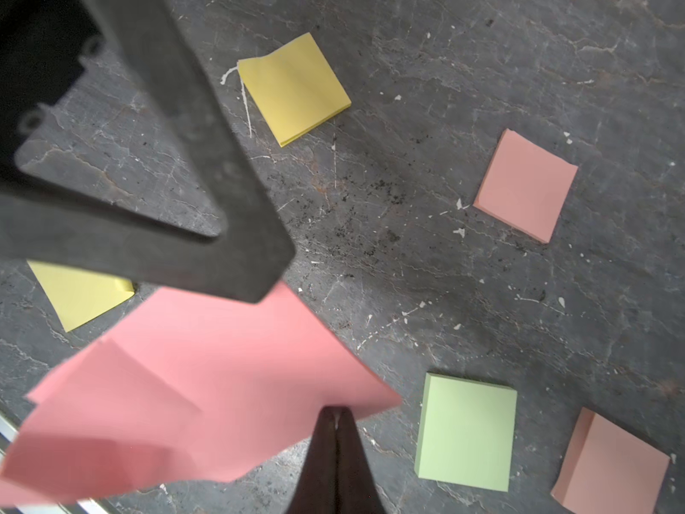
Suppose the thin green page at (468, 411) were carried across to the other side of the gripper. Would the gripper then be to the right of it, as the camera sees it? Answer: yes
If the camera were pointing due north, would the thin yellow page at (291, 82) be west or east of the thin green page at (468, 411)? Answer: west
